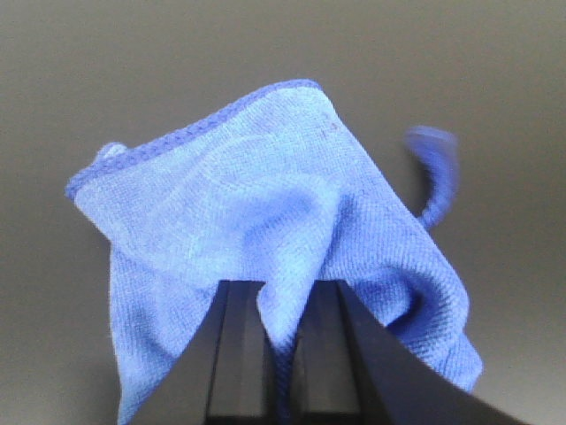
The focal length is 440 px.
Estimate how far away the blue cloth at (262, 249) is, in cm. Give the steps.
Real span ≈ 10.5 cm
Edges: (111, 267), (427, 230)
Apparent span = √((427 - 111)² + (267 - 230)²) = 318 px
Distance from the camera = focal length × real span / apparent span = 440 × 10.5 / 318 = 14.5 cm
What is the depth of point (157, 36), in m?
0.201
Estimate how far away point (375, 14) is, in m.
0.209
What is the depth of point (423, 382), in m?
0.071
